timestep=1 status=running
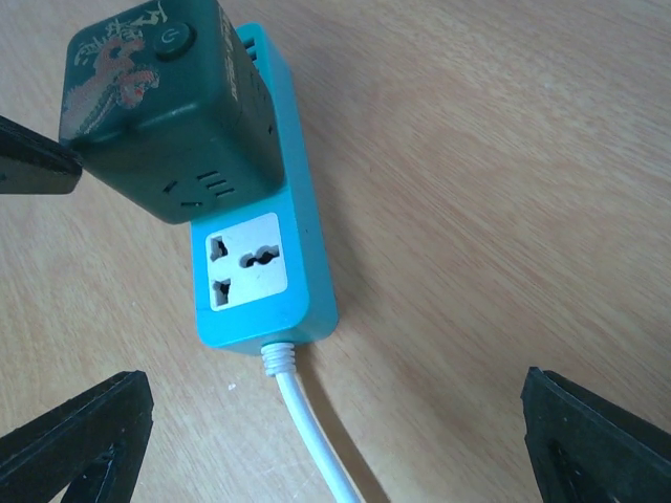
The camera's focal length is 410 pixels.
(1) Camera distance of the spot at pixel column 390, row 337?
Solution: Around 16.5 centimeters.
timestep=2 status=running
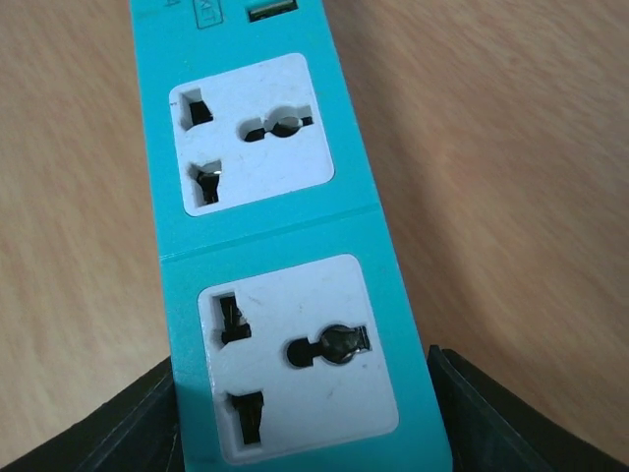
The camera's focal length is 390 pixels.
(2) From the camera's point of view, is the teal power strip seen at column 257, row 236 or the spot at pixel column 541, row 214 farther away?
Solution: The spot at pixel column 541, row 214.
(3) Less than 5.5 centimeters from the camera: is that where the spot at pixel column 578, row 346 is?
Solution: No.
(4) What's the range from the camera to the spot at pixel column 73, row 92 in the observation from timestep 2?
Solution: Around 13.3 centimeters.
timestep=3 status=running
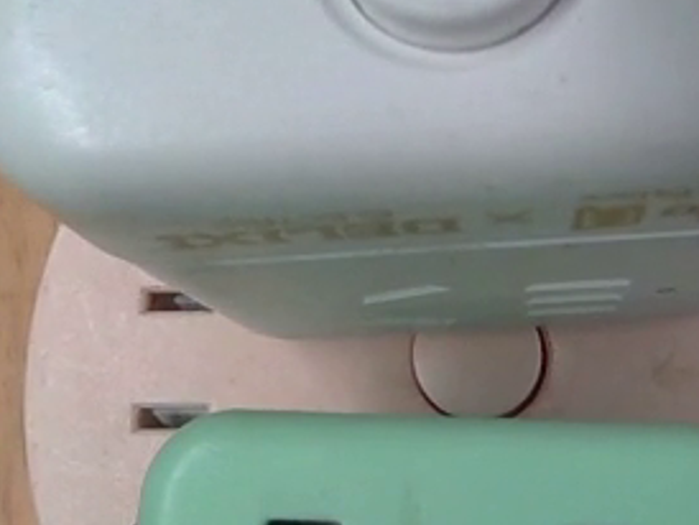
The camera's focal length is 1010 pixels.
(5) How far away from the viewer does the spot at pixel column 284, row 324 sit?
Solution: Around 10.5 centimeters.
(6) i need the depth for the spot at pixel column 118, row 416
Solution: Around 13.0 centimeters.
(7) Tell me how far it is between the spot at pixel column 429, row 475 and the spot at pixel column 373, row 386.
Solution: Around 6.3 centimeters.
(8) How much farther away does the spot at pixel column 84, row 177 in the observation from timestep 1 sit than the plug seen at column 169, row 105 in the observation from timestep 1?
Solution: Around 14.1 centimeters.
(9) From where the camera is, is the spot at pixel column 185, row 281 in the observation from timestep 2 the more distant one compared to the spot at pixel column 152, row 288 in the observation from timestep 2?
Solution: No.
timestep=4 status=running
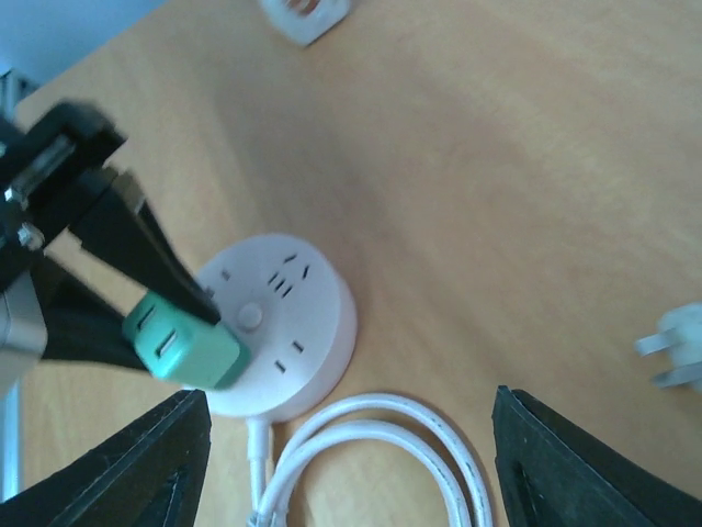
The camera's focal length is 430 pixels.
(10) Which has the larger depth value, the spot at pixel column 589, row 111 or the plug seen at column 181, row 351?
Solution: The spot at pixel column 589, row 111.
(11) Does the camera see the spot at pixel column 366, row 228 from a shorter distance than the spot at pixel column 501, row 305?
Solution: No.
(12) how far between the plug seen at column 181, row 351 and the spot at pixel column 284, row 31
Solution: Around 30.1 centimeters.
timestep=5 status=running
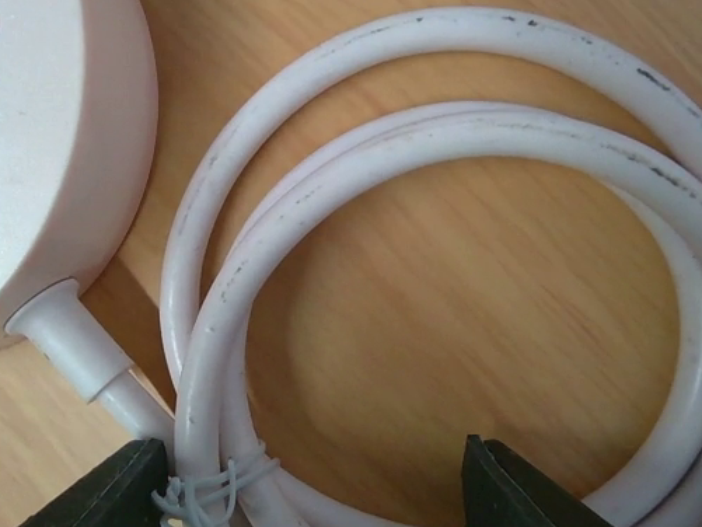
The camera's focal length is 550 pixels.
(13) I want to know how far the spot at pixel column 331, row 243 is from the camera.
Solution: Around 10.2 centimeters.
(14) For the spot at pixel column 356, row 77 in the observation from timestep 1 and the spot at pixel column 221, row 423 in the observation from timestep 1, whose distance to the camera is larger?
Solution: The spot at pixel column 356, row 77 in the observation from timestep 1.
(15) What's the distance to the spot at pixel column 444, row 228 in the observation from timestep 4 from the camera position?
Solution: Around 24.8 centimeters.
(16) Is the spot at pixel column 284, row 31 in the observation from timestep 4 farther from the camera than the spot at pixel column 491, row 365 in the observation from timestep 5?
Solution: Yes.
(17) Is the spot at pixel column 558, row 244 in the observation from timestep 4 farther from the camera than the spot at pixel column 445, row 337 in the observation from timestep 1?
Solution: Yes.
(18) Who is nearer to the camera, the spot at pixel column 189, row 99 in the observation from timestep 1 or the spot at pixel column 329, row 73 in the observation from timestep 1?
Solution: The spot at pixel column 189, row 99 in the observation from timestep 1.
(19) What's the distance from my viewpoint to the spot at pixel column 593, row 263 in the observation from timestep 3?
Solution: Around 7.2 centimeters.
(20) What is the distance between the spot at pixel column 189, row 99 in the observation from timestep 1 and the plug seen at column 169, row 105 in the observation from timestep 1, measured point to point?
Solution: Around 0.6 centimeters.
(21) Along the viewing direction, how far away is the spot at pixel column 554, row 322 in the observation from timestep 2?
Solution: Around 9.7 centimeters.
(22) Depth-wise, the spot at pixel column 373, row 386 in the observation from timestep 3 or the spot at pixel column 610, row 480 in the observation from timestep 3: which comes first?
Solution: The spot at pixel column 610, row 480 in the observation from timestep 3.
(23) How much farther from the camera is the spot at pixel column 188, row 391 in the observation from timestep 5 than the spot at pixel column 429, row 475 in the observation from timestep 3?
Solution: 2.5 centimeters.
